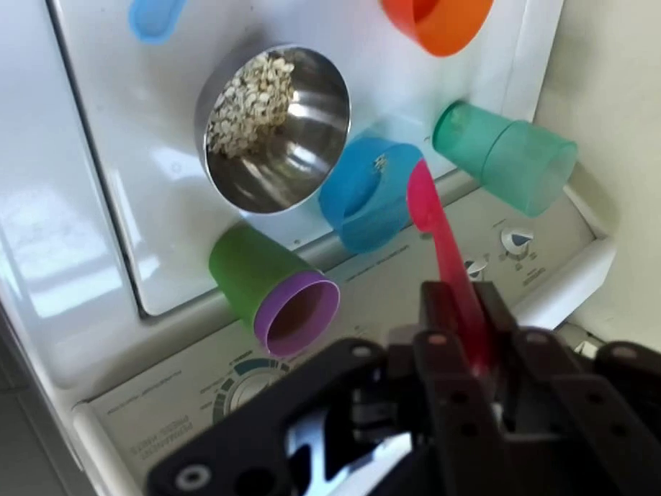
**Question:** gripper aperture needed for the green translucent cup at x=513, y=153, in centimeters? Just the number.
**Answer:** 7.6

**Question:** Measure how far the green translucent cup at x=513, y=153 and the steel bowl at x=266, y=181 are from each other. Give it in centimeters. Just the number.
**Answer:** 26.3

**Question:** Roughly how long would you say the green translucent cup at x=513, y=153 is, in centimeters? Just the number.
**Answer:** 15.2

